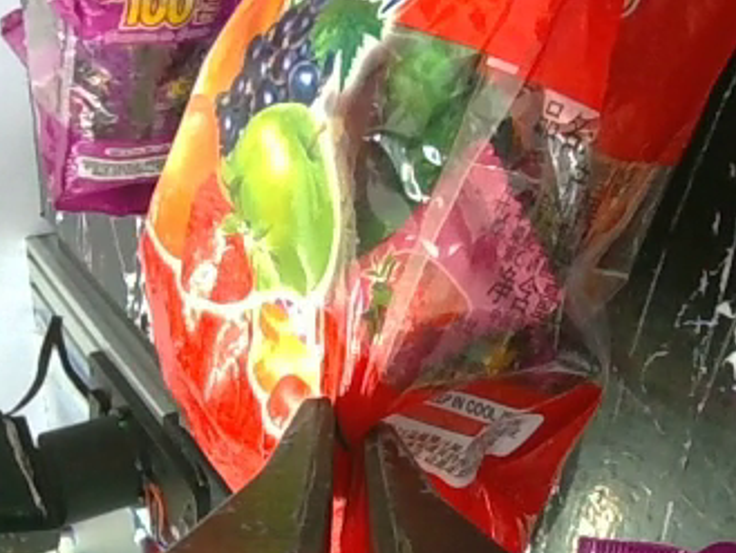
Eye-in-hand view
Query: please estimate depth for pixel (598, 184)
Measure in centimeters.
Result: 15 centimeters
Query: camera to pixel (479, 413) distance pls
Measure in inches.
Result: 6 inches
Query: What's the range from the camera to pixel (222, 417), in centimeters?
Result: 17 centimeters
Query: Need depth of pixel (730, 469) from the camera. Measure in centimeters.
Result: 20 centimeters
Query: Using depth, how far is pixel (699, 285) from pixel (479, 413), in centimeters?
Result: 8 centimeters
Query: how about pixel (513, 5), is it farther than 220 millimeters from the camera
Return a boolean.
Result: False
